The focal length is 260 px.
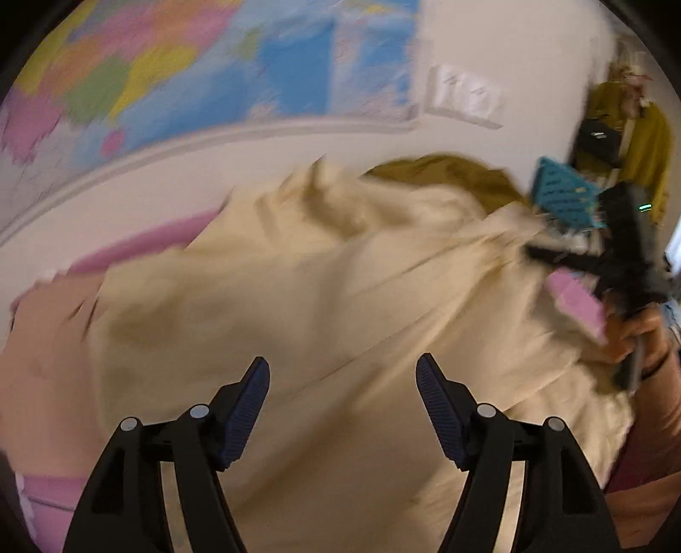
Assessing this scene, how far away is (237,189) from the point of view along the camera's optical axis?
0.307 meters

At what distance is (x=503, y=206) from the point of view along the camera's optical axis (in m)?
0.346

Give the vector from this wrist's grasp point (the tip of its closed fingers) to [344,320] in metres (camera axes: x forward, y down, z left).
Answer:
(0.102, -0.007, -0.004)

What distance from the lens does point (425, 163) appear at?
0.363 metres

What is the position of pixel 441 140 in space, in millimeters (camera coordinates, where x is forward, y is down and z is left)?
(396, -274, -184)

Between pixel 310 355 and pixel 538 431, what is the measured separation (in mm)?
177

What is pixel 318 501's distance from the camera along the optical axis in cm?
12.5

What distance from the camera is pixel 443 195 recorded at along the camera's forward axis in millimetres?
305

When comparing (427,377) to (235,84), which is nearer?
(427,377)

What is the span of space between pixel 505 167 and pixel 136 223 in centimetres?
78.4

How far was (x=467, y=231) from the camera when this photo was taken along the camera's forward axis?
0.995 feet

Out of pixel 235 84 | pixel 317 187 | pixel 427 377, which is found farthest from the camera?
pixel 317 187

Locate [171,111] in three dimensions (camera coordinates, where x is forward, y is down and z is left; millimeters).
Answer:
(194, -199, 187)

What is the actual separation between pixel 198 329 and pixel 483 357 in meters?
0.262

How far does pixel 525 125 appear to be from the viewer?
0.449 metres

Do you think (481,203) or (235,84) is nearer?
(235,84)

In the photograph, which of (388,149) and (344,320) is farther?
(388,149)

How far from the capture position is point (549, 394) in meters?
0.181

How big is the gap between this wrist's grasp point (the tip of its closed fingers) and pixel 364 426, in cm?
7.2

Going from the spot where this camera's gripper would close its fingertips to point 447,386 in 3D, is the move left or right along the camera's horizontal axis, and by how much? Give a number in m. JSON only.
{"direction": "right", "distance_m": 0.040}

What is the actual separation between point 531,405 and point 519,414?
0.020 meters

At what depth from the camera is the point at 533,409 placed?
6.75 inches

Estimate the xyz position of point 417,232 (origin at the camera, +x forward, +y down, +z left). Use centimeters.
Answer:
(29.8, -6.9, -9.2)

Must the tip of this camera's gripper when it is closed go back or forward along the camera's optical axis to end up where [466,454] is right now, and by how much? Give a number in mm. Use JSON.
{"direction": "back", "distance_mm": 71}

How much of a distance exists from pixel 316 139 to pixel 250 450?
1.164ft

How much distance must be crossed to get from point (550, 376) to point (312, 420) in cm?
23.7

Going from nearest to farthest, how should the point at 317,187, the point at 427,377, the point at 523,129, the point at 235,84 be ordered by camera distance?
the point at 427,377 → the point at 235,84 → the point at 317,187 → the point at 523,129
